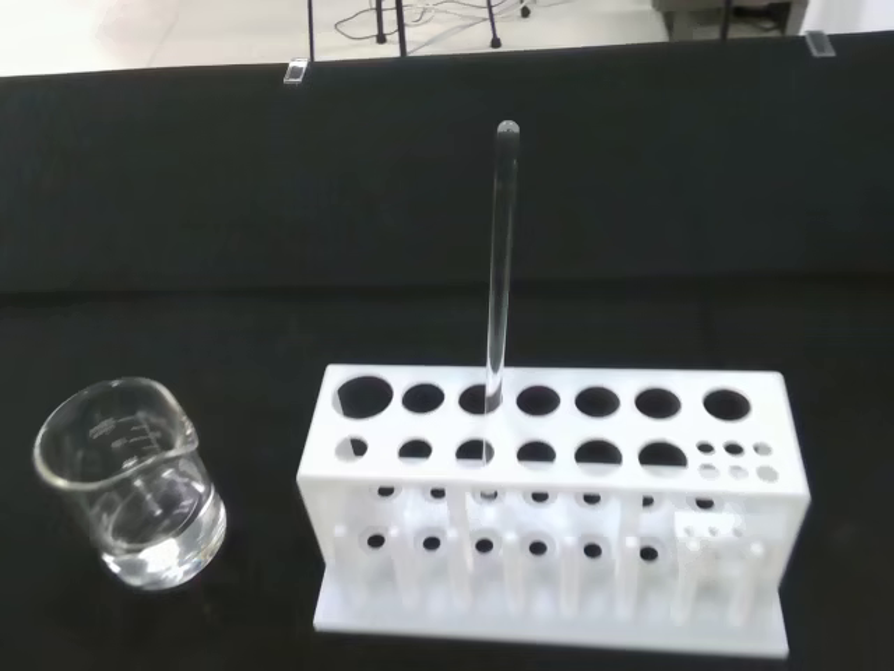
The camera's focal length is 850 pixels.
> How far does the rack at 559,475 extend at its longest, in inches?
Roughly 8.9 inches at its longest.
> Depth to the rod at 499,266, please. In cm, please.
The camera is 34.4 centimeters from the rod at 499,266.
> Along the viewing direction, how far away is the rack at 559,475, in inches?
Estimated at 15.0 inches.
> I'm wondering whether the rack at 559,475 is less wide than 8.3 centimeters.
no
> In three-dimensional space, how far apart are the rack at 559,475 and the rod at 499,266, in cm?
Close to 10.3 centimeters.
